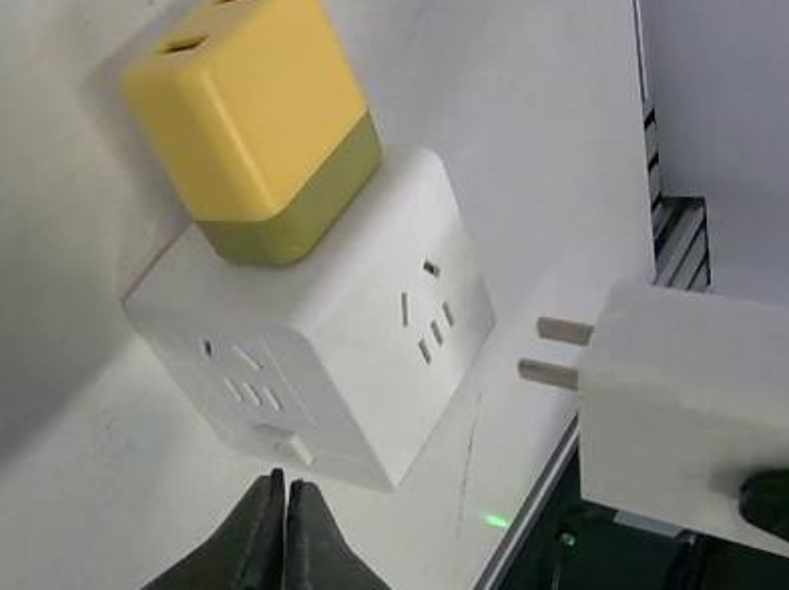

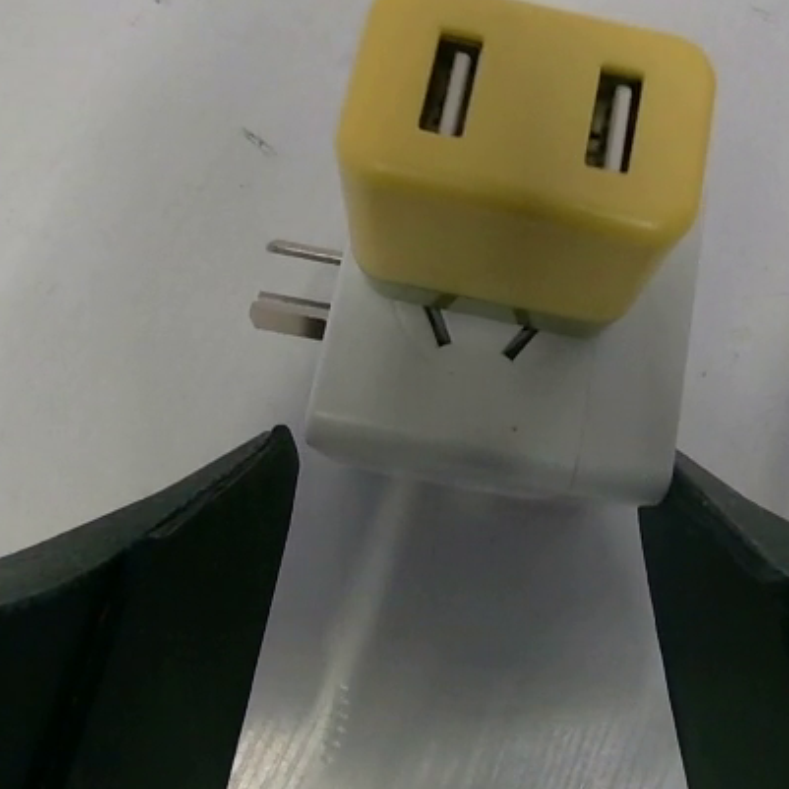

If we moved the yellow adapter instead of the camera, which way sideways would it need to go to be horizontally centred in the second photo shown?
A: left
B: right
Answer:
A: left
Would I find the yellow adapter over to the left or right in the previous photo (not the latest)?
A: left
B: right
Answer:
A: left
